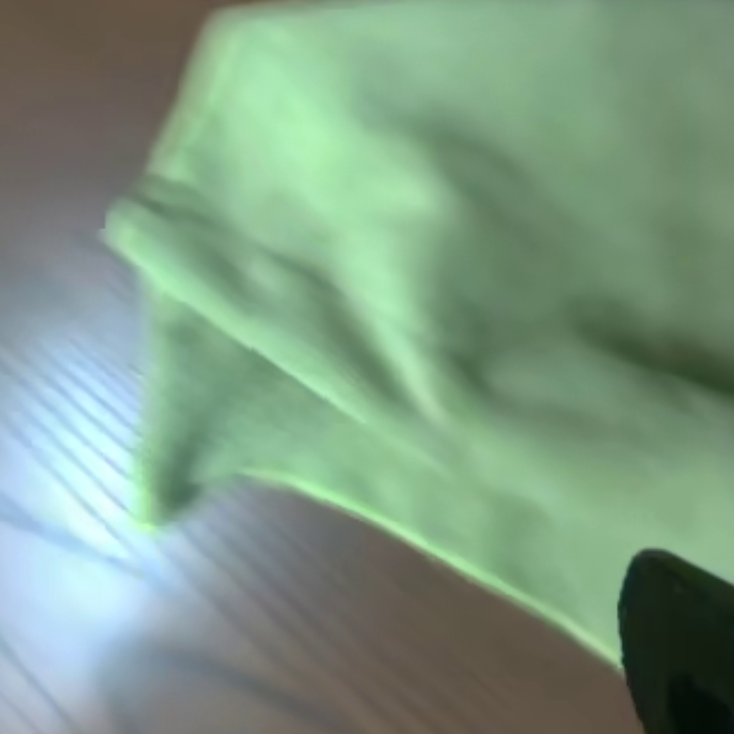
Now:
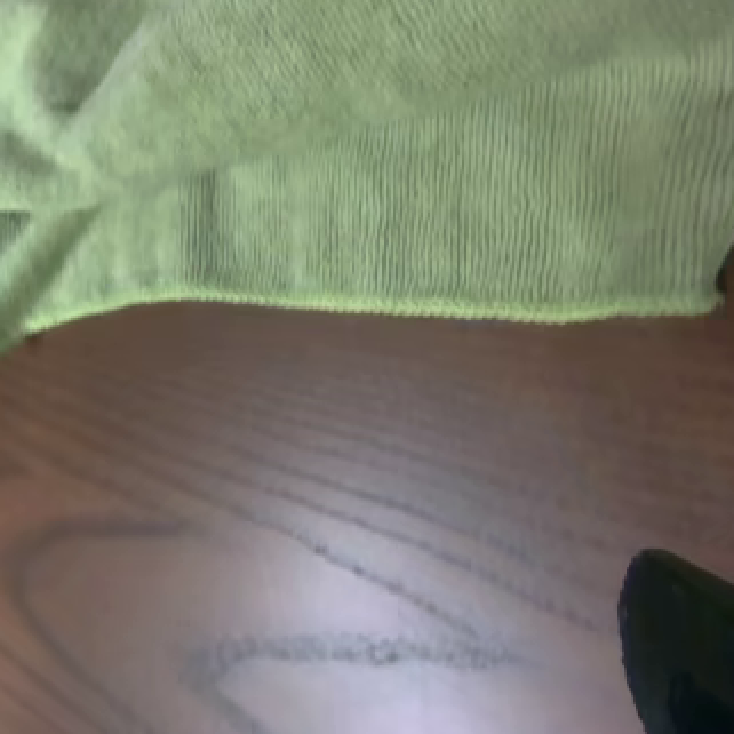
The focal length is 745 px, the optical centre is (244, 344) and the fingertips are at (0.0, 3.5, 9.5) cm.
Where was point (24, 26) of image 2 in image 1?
[411, 188]
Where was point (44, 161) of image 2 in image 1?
[395, 379]
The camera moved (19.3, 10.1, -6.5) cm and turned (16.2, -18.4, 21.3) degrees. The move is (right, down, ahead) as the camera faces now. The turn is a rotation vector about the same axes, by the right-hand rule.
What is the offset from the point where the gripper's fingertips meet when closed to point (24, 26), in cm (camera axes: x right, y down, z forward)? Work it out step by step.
In image 1: (411, 188)
Lens distortion: small
Without the rotation = (411, 188) rotated by (-16.2, 18.4, -21.3) degrees = (639, 290)
Parallax in x = 639 - 24 = 615 px
Pixels from centre = 639 - 244 = 395 px
Depth = (focal length · move right - pixels from centre · move ahead) / parallax = (745 · 19.3 - 395 · (-6.5)) / 615 = (14378.5 - (-2567.5)) / 615 = 16946 / 615 = 27.6 cm
Right of the camera ≈ -8.3 cm
Down from the camera ≈ -11.9 cm
From the fingertips = (right, down, depth) - fingertips = (-8.3, -11.9, 27.6) - (0.0, 3.5, 9.5) = (-8.3, -15.4, 18.1) cm
Is that point where the fingertips would close? no
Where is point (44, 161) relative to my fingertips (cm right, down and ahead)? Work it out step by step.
In image 1: (395, 379)
Lens distortion: small
Without the rotation = (395, 379) rotated by (-16.2, 18.4, -21.3) degrees = (728, 495)
Parallax in x = 728 - 44 = 684 px
Pixels from centre = 728 - 244 = 484 px
Depth = (focal length · move right - pixels from centre · move ahead) / parallax = (745 · 19.3 - 484 · (-6.5)) / 684 = (14378.5 - (-3146)) / 684 = 17524.5 / 684 = 25.6 cm
Right of the camera = (x - centre x) · depth / focal length = (44 - 244) · 25.6 / 745 = -6.9 cm
Down from the camera = (y - centre y) · depth / focal length = (161 - 344) · 25.6 / 745 = -6.3 cm
From the fingertips = (right, down, depth) - fingertips = (-6.9, -6.3, 25.6) - (0.0, 3.5, 9.5) = (-6.9, -9.8, 16.1) cm
Is that point where the fingertips would close? no
